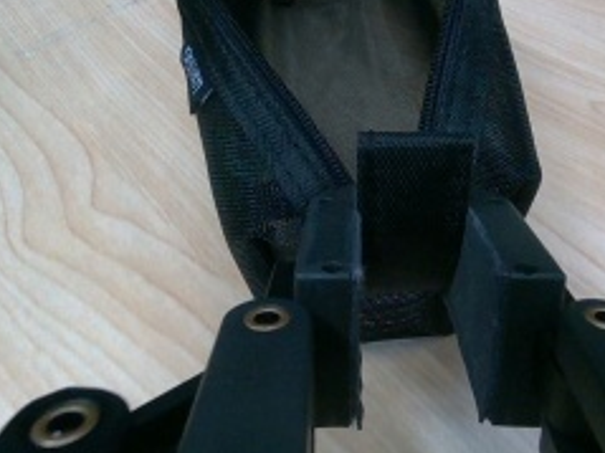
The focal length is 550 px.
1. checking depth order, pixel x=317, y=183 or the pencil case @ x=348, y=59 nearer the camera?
pixel x=317, y=183
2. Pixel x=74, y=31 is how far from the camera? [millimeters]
about 282 millimeters
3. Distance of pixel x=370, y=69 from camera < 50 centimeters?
yes
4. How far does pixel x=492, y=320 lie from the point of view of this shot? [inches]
about 3 inches
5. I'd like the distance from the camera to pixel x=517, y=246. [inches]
about 3 inches
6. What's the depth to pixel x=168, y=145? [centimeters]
about 22 centimeters
